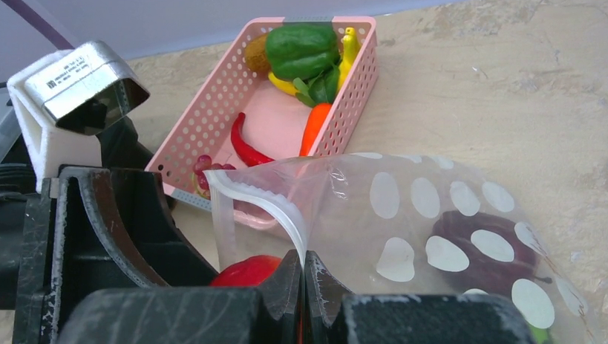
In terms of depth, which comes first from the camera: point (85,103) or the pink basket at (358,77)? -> point (85,103)
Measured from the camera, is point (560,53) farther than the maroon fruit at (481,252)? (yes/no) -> yes
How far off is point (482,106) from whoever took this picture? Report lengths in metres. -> 0.382 m
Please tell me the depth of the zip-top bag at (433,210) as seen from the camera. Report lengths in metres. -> 0.293 m
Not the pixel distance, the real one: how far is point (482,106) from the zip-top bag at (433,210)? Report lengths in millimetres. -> 172 mm
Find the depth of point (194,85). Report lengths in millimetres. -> 608 mm
